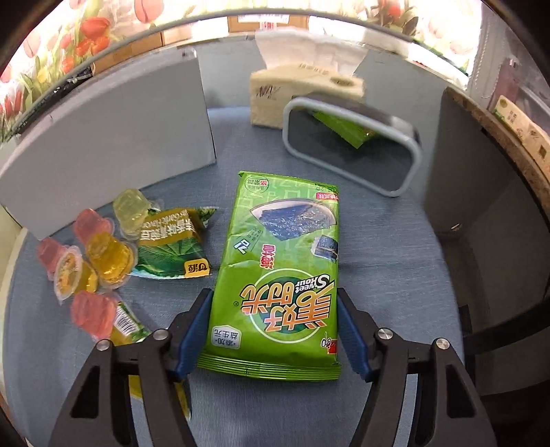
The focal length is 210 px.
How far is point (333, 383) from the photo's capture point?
10.8 cm

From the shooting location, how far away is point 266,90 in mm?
208

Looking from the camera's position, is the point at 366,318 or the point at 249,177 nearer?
the point at 366,318

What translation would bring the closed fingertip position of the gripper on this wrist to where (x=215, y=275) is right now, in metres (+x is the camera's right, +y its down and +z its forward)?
(-0.042, -0.009, 0.019)

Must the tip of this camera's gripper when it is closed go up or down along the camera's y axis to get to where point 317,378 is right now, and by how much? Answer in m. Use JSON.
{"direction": "down", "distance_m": 0.042}

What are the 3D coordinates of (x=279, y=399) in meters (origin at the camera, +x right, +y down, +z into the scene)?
(0.005, 0.100, 0.103)

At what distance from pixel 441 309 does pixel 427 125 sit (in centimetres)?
51.0

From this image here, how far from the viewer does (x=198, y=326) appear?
0.089 meters

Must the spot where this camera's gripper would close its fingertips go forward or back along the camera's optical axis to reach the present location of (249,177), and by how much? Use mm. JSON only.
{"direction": "forward", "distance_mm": 23}

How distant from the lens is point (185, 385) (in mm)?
105

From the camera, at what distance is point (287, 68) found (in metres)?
0.197

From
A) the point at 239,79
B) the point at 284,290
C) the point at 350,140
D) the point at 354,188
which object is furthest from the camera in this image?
the point at 239,79

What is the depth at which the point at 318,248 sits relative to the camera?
126 mm

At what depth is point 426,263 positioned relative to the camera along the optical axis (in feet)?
0.496

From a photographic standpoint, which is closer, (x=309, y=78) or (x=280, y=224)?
(x=280, y=224)

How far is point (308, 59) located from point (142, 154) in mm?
218

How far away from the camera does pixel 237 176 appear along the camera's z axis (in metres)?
0.204

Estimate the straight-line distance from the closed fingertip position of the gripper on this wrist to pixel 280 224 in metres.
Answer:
0.045

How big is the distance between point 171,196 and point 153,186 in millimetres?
34

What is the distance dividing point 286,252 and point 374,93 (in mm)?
448

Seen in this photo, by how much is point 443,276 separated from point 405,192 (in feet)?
0.331

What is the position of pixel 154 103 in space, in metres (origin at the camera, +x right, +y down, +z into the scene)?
(-0.100, -0.114, 0.133)

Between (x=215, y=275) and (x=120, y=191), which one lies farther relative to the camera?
(x=120, y=191)

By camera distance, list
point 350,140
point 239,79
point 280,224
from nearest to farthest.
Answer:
point 280,224 < point 350,140 < point 239,79

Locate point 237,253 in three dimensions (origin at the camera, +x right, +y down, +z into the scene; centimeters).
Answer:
(-2.0, 0.9, 12.4)

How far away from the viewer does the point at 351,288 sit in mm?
143

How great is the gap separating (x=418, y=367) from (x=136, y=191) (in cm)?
22.7
